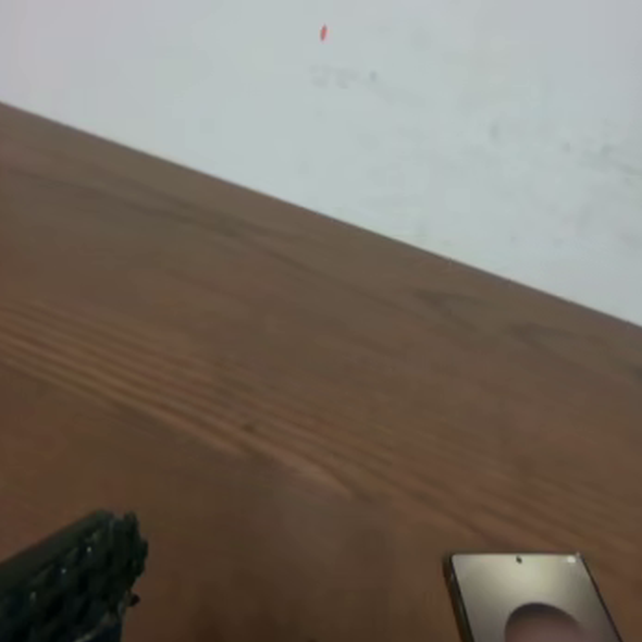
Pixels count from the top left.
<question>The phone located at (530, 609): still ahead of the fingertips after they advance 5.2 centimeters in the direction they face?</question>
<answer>Yes.</answer>
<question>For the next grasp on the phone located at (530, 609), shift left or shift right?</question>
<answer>right</answer>
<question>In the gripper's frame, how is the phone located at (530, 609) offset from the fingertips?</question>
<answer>6.2 centimeters to the right, then 16.7 centimeters down, then 12.4 centimeters forward.</answer>
